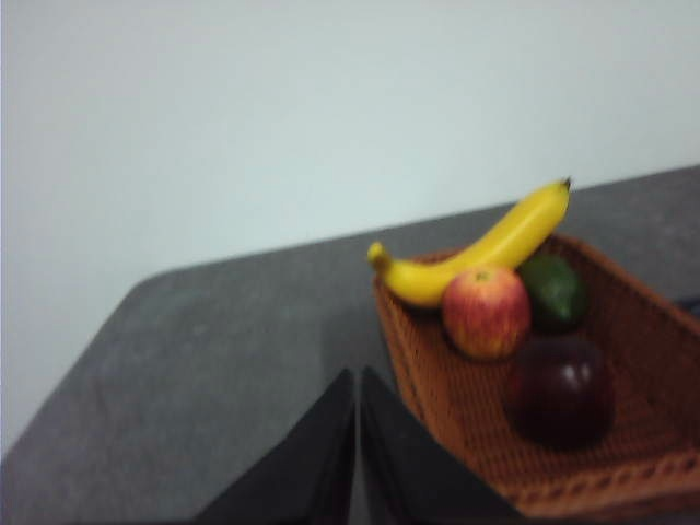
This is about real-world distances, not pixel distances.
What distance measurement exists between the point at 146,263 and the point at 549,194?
0.566 meters

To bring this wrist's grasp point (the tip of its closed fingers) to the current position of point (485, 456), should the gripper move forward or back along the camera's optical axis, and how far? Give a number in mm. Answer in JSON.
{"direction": "forward", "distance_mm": 190}

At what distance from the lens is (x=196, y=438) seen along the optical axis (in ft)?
1.278

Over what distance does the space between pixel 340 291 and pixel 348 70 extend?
30.0 cm

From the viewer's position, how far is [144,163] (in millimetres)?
675

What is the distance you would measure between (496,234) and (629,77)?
0.455m

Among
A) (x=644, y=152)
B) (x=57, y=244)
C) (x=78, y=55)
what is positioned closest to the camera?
(x=78, y=55)

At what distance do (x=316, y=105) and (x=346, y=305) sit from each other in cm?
29.3

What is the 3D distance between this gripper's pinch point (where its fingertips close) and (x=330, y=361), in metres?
0.337

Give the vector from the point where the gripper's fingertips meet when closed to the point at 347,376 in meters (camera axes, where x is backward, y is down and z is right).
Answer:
(0.008, -0.003, -0.004)

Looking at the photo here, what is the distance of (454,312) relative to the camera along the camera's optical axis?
15.10 inches

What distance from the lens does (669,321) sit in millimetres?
330

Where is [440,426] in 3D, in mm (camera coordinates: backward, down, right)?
(-295, 97, 48)

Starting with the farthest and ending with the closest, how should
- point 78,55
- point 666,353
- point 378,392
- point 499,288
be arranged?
point 78,55 > point 499,288 > point 666,353 > point 378,392

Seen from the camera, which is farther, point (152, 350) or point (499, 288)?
point (152, 350)

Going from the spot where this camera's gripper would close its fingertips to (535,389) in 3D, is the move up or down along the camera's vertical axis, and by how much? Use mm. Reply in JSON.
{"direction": "down", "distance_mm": 45}

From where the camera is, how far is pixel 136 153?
669mm

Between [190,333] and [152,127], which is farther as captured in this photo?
[152,127]

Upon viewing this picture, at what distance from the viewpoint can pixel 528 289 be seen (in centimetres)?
40.8

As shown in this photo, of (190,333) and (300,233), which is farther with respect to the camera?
(300,233)

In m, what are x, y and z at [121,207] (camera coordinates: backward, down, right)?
(-0.695, -0.078, -0.329)

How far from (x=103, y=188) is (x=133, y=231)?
2.74 inches

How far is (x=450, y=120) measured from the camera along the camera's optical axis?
2.324 feet

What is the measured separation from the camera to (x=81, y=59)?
61.5 cm

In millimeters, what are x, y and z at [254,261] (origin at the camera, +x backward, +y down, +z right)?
(-720, -2, -151)

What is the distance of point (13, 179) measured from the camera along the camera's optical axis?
0.661 meters

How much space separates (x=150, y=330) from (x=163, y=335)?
27 millimetres
